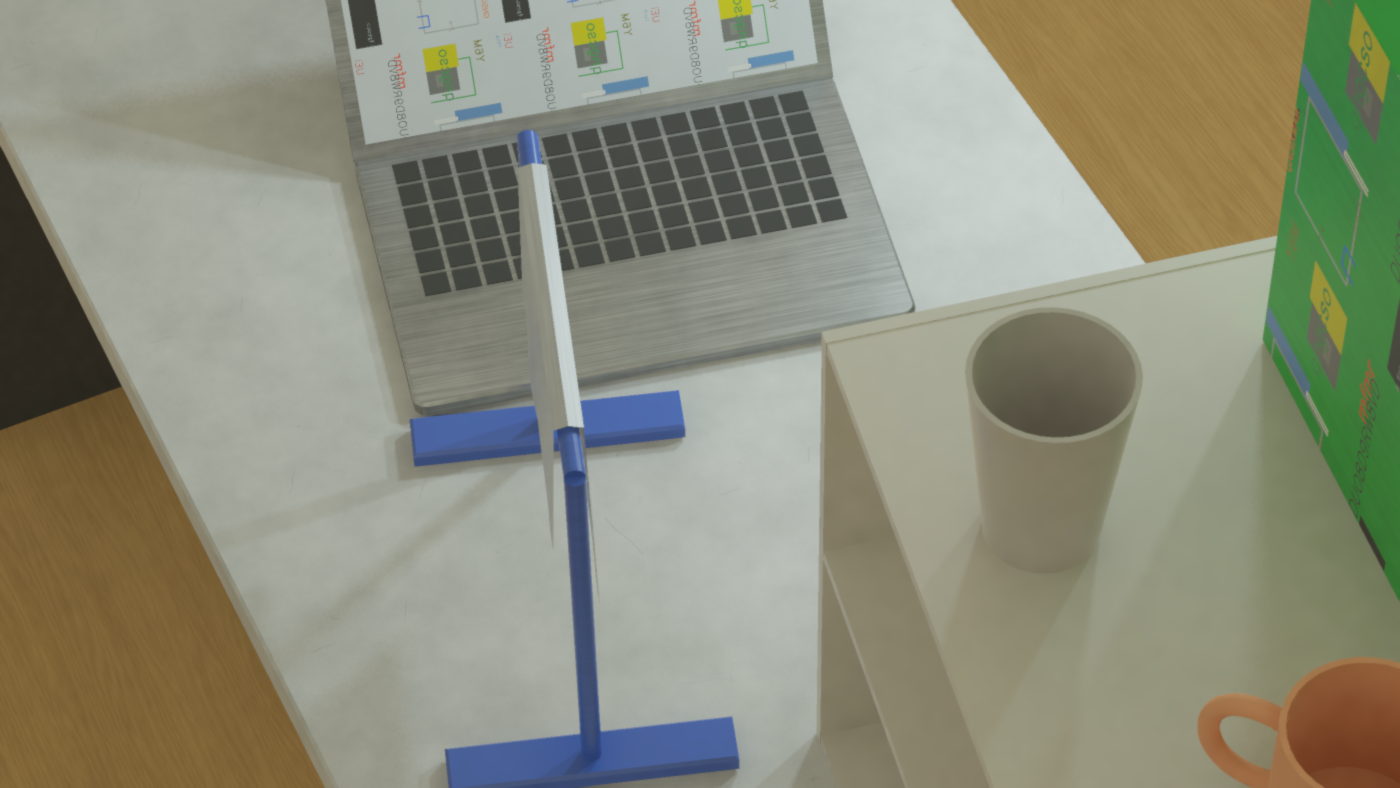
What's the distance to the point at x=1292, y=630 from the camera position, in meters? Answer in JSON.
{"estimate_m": 1.85}

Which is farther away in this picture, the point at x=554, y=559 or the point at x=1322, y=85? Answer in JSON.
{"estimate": "point at x=554, y=559"}

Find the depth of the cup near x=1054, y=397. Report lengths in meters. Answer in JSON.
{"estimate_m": 1.86}

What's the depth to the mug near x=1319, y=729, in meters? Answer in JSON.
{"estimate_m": 1.77}

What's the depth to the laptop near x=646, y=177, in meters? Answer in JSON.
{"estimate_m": 2.48}

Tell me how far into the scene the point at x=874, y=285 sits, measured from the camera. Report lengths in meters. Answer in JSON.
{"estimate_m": 2.43}

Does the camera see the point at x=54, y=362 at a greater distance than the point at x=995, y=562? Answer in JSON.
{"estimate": true}

